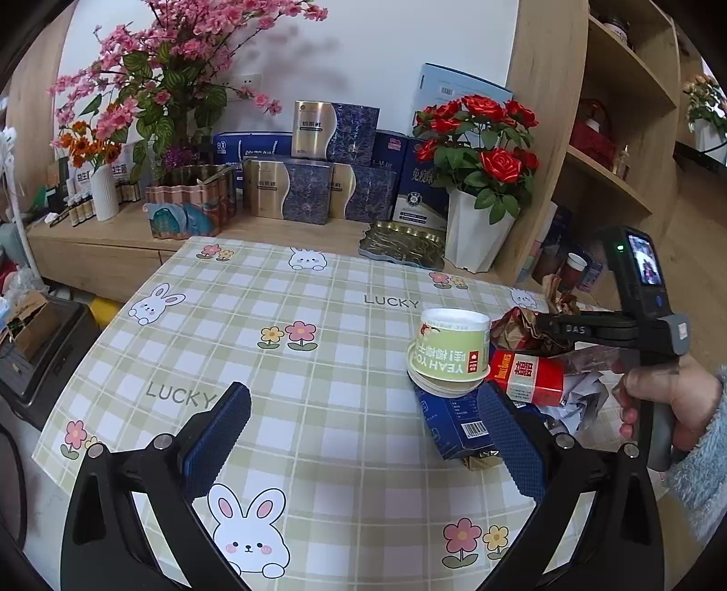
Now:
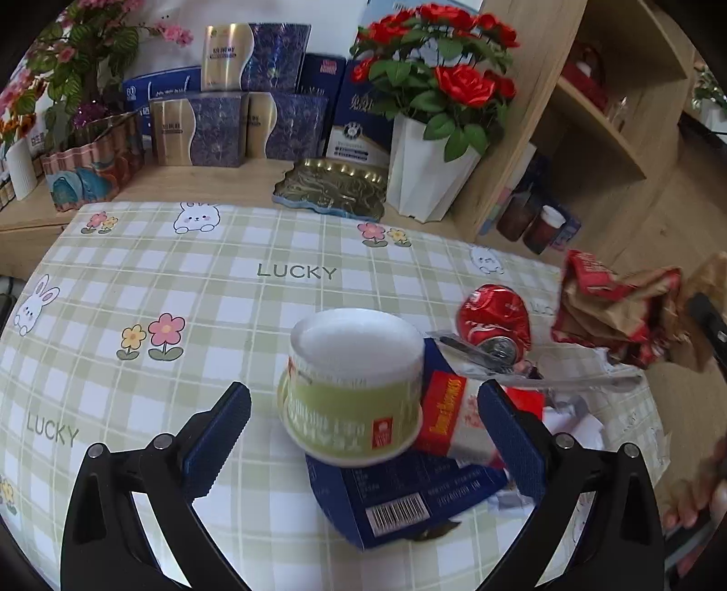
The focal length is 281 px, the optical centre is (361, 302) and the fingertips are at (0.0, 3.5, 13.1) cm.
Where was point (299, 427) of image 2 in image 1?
[426, 364]
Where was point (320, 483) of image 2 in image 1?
[430, 411]
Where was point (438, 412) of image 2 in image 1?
[499, 368]
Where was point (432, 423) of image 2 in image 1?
[496, 373]
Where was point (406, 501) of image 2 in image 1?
[482, 423]
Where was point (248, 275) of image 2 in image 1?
[358, 301]
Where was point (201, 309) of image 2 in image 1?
[327, 320]
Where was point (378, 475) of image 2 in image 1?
[465, 406]
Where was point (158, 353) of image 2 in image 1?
[296, 345]
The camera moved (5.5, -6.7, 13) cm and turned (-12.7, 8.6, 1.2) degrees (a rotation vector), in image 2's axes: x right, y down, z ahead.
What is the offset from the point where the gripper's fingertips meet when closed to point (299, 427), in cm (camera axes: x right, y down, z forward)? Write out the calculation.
Match in image 1: (426, 364)
Lens distortion: small
With the camera's turn undone = (426, 364) rotated by (12.7, -8.6, -1.2) degrees = (382, 299)
Disparity in y = 299 - 427 = -128 px
Pixels from centre = 299 - 302 = -3 px
Depth = (focal length × move down - pixels from centre × move ahead) / disparity = (281 × (-6.7) - (-3) × 13) / (-128) = (-1882.7 - (-39)) / (-128) = -1843.7 / (-128) = 14.4 cm
Right of the camera ≈ -3.5 cm
Down from the camera ≈ 7.0 cm
From the fingertips = (right, down, depth) - fingertips = (-3.5, 7.0, 14.4) - (0.0, 3.5, 13.1) = (-3.5, 3.5, 1.3) cm
Would the fingertips close on that exact spot? no
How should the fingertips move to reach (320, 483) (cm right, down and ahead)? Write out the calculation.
Match in image 1: (430, 411)
Lens distortion: too large to triangulate
Depth ≈ 14.8 cm
Right of the camera ≈ -2.6 cm
Down from the camera ≈ 11.3 cm
From the fingertips = (right, down, depth) - fingertips = (-2.6, 11.3, 14.8) - (0.0, 3.5, 13.1) = (-2.6, 7.8, 1.7) cm
Would the fingertips close on that exact spot? no
